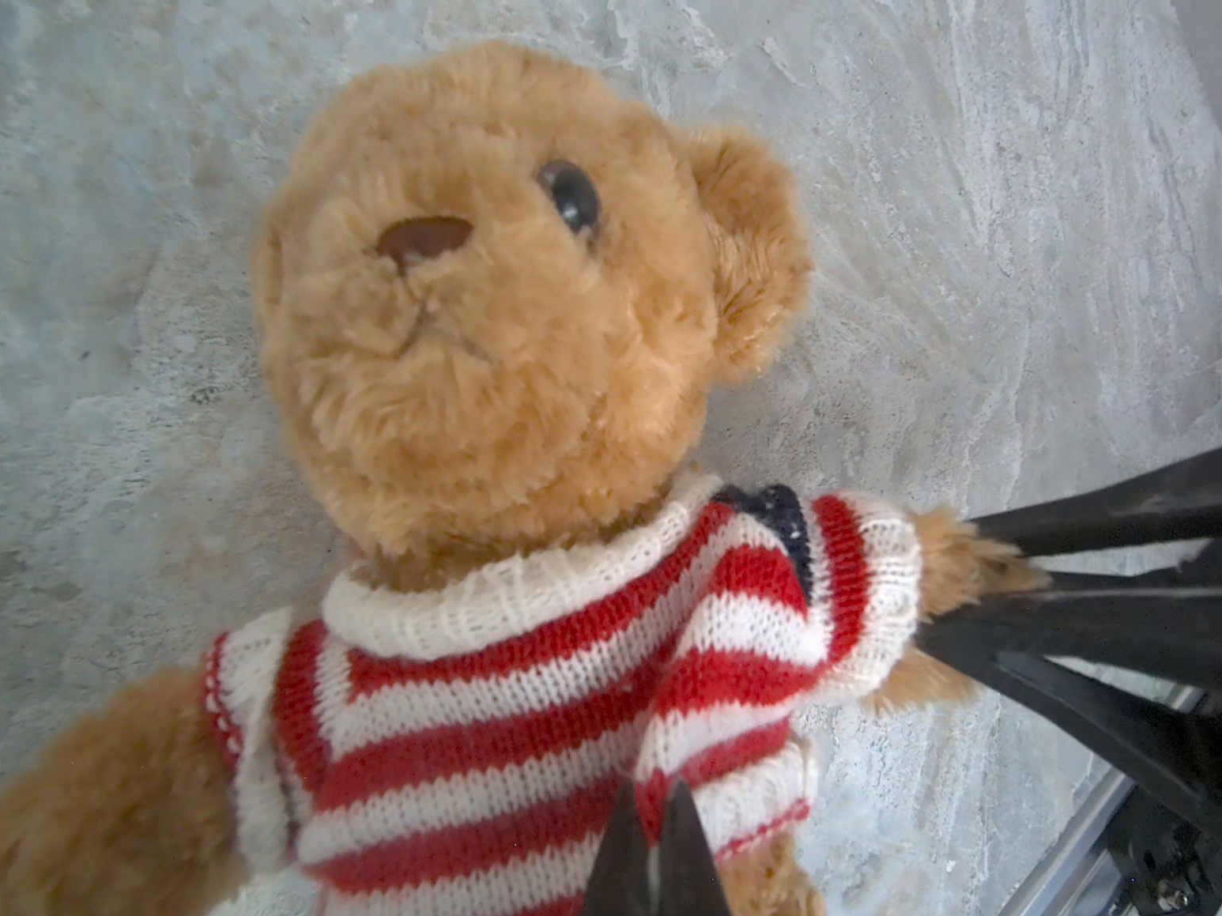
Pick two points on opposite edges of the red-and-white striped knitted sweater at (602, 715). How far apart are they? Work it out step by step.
True size ≈ 13.8 cm
Edge pixels: (237, 820), (914, 627)
Size in pixels = √((914 - 237)² + (820 - 627)²) = 704 px
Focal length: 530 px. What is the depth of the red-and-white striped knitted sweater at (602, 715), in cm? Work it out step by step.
Distance = focal length × true size / size in pixels = 530 × 13.8 / 704 = 10.4 cm
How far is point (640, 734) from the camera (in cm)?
9.8
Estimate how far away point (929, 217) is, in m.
0.26
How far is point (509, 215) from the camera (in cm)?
9.4
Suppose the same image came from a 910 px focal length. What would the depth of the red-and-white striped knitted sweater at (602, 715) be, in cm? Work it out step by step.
Distance = focal length × true size / size in pixels = 910 × 13.8 / 704 = 17.8 cm
